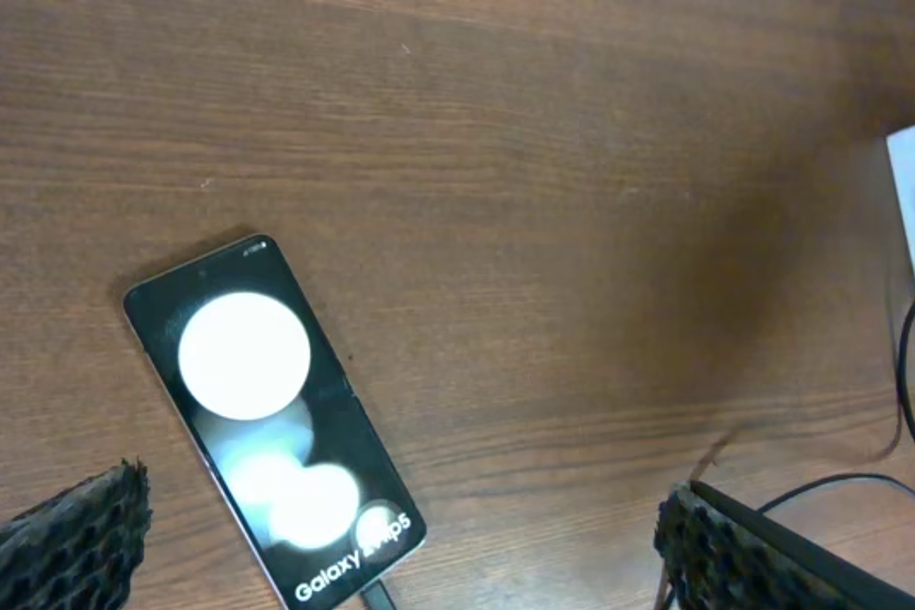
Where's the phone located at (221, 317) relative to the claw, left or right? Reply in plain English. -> Relative to the gripper, the phone is on the left.
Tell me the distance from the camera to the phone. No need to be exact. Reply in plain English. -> The depth of the phone is 0.25m.
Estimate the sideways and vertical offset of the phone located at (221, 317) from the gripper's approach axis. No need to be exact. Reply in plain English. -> The sideways and vertical offset from the gripper's axis to the phone located at (221, 317) is 0.08m to the left and 0.04m down.
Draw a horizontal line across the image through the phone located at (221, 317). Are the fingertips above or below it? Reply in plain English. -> In the image, the fingertips are below the phone located at (221, 317).
